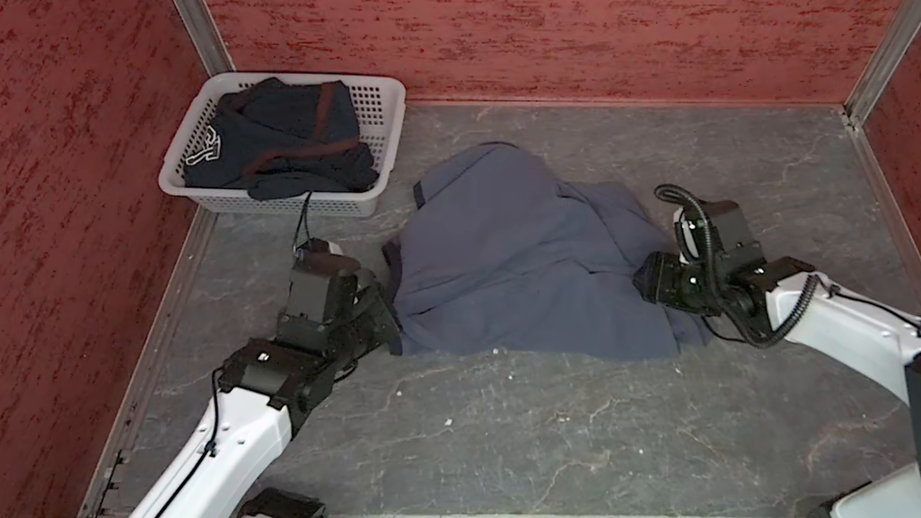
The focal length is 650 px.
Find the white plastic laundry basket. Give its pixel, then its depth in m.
(379, 100), 1.156 m
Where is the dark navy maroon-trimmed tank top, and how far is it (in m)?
(274, 139), 1.075 m
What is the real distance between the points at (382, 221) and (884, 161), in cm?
92.5
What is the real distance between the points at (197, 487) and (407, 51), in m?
0.829
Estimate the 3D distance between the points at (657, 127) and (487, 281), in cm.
46.8
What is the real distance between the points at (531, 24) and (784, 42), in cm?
45.7
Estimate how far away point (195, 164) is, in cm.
102.7
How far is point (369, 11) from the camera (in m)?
1.106
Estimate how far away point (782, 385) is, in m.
0.902
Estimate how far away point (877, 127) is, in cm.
123.7
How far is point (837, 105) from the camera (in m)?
1.279
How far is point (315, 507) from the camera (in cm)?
67.8
